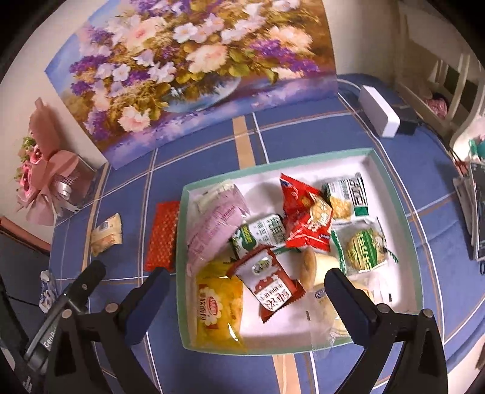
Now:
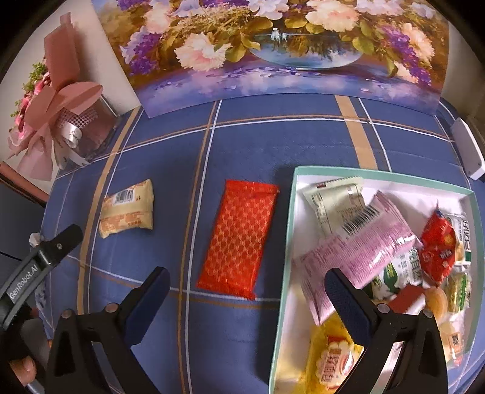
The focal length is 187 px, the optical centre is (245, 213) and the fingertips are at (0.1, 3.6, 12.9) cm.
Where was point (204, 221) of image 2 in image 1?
[148, 232]
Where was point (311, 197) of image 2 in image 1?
[197, 202]
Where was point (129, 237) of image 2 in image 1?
[109, 251]
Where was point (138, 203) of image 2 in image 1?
[111, 229]
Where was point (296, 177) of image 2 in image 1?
[186, 192]
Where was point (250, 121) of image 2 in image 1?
[173, 160]
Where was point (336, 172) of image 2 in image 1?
[210, 181]
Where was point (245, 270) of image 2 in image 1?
[169, 256]
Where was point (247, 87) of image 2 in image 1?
[170, 135]
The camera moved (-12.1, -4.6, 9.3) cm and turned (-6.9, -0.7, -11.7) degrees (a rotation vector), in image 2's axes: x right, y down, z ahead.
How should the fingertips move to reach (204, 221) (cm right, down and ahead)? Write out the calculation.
Match in image 1: (148, 232)
Lens distortion: too large to triangulate
Depth by eye ≈ 20.2 cm
Right of the camera = (x − centre x) × depth / focal length = (204 − 245) × 20.2 / 187 = -4.4 cm
Down from the camera = (y − centre y) × depth / focal length = (221 − 213) × 20.2 / 187 = 0.9 cm
Offset = (right, down, depth) − fingertips = (-4.4, 0.9, 20.2) − (0.1, 3.6, 12.9) = (-4.5, -2.7, 7.3) cm
Between the fingers? no
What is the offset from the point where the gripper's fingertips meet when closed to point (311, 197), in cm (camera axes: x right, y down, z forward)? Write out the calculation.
Match in image 1: (197, 202)
Lens distortion: small
Corrected for the turn = (197, 202) rotated by (6.9, 0.7, 11.7) degrees = (204, 170)
Disparity in x = 204 − 311 = -107 px
Pixels from centre = 204 − 245 = -41 px
Depth = (focal length × move right − pixels from centre × move ahead) / disparity = (187 × (-12.1) − (-41) × 9.3) / (-107) = (-2262.7 − (-381.3)) / (-107) = -1881.4 / (-107) = 17.6 cm
Right of the camera ≈ 6.5 cm
Down from the camera ≈ -1.6 cm
Offset = (right, down, depth) − fingertips = (6.5, -1.6, 17.6) − (0.1, 3.6, 12.9) = (6.4, -5.2, 4.7) cm
Between the fingers? no
